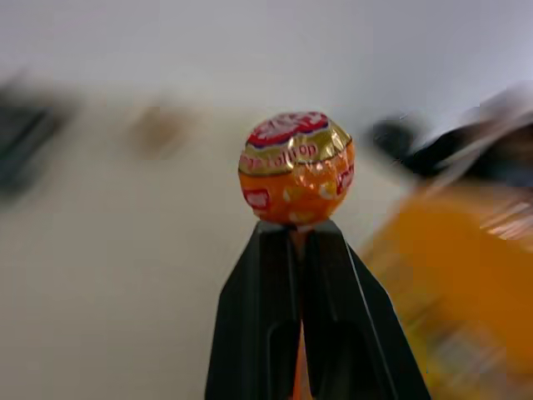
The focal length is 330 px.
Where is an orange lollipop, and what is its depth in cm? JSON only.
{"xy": [296, 167], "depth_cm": 7.4}
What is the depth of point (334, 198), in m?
0.077
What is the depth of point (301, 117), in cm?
8.4
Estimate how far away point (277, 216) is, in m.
0.077
